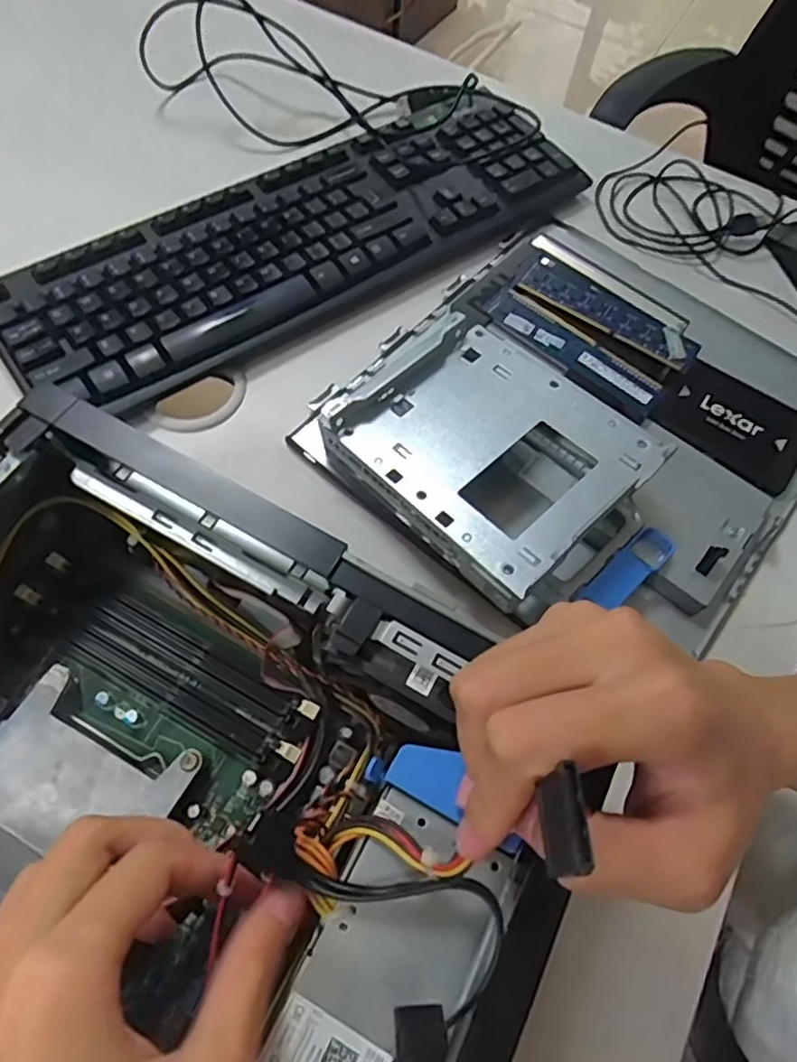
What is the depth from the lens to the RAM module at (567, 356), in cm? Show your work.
Edges: (491, 301), (652, 406)
Real span across the view ≈ 12.8 cm
Apparent span = √((652 - 491)² + (406 - 301)²) = 192 px
Focal length ≈ 620 px
Distance from the camera = focal length × real span / apparent span = 620 × 12.8 / 192 = 41.3 cm
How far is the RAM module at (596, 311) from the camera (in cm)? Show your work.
Edges: (530, 266), (697, 353)
Real span across the view ≈ 13.0 cm
Apparent span = √((697 - 530)² + (353 - 266)²) = 188 px
Distance from the camera = focal length × real span / apparent span = 620 × 13.0 / 188 = 42.9 cm
